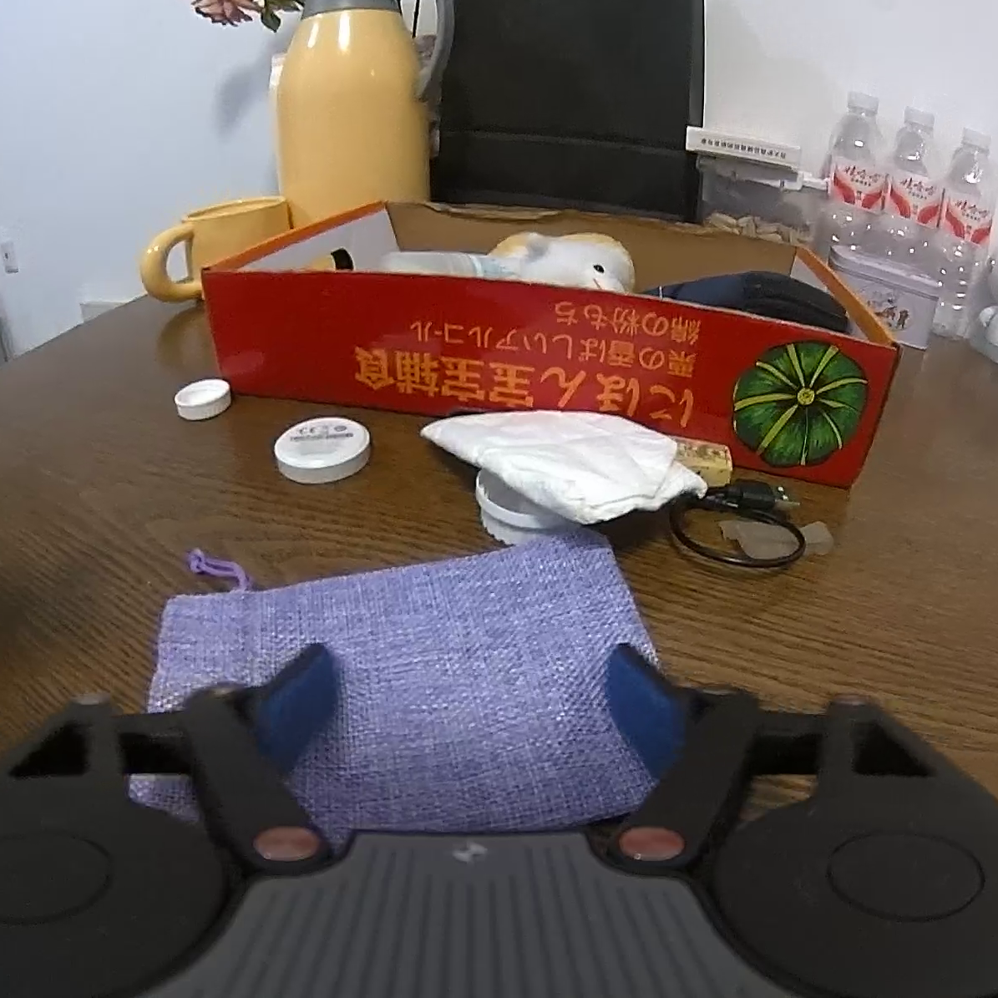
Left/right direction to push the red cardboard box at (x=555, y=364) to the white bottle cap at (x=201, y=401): left.
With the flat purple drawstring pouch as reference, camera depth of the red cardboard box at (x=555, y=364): farther.
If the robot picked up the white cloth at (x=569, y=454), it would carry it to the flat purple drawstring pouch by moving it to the left in the frame.
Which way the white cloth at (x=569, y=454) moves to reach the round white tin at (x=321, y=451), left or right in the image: left.
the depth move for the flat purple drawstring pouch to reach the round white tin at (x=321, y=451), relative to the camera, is farther
